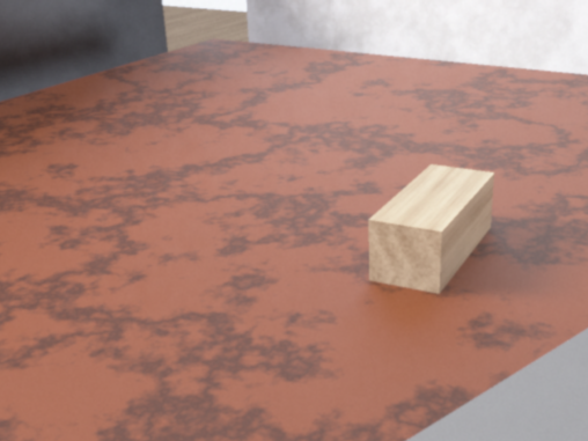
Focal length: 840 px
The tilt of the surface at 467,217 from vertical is 0 deg.
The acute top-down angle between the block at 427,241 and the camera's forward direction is 29 deg.
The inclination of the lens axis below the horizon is 22 deg.
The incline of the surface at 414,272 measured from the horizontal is 90 deg.
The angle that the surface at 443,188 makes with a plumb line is 90 deg.
